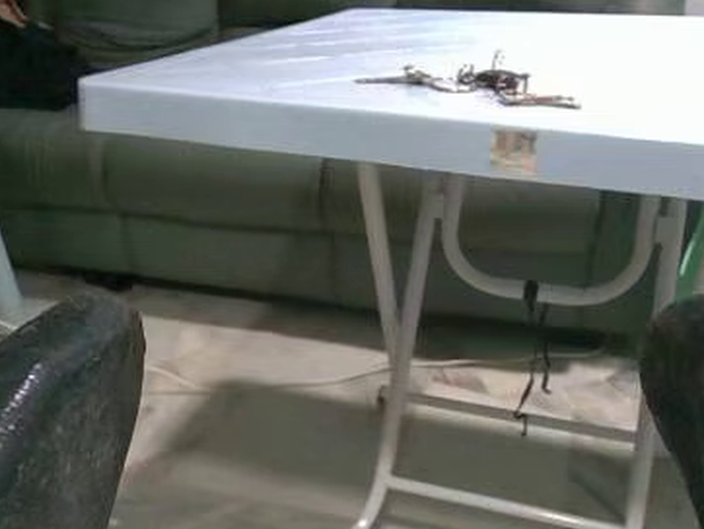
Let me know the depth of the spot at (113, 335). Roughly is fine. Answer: Approximately 9 centimetres.
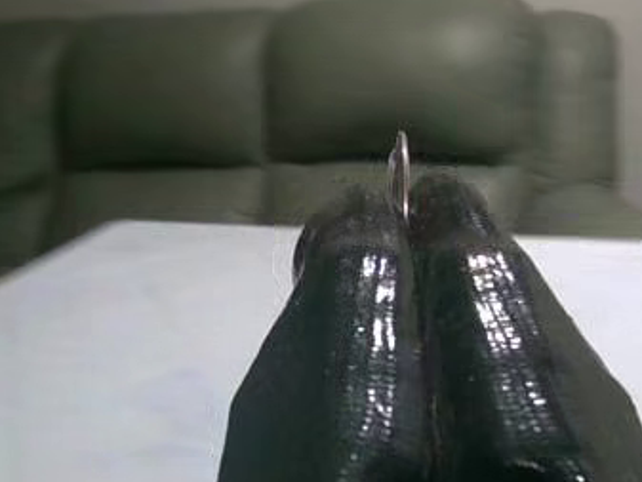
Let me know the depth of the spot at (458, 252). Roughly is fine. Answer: Approximately 8 centimetres.
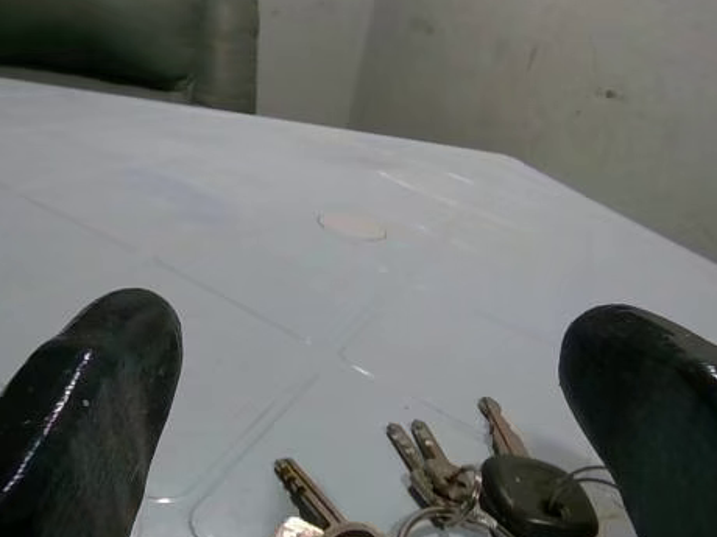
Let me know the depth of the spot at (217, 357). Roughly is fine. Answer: Approximately 24 centimetres.
